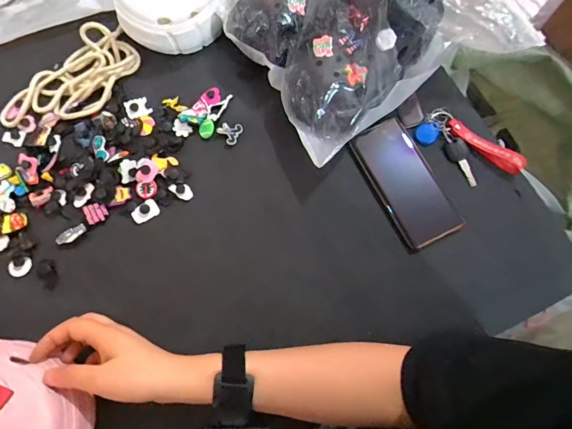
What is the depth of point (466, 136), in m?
0.449
